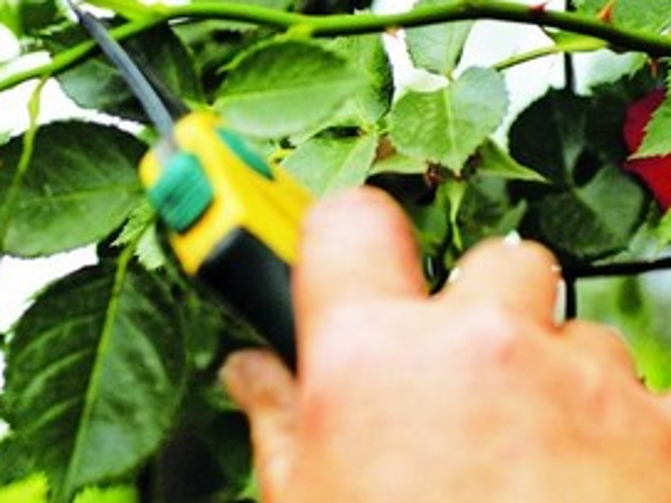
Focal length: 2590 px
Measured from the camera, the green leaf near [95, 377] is 630 millimetres away.
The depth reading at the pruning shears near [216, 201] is 569 millimetres.
